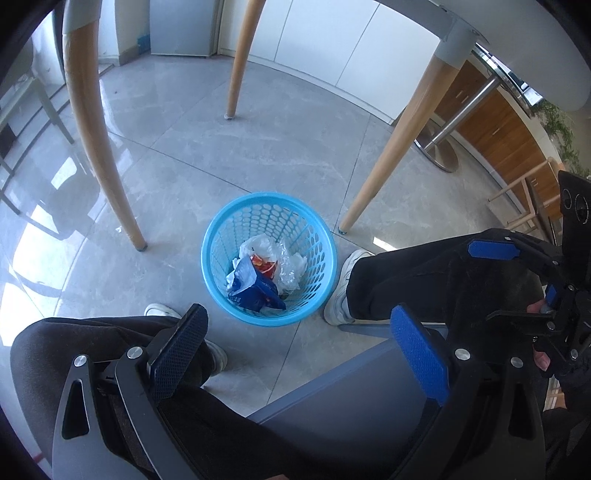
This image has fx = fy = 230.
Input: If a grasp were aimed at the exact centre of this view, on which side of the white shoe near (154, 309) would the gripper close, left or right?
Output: right
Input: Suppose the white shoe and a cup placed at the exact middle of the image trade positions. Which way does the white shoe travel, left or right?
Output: right
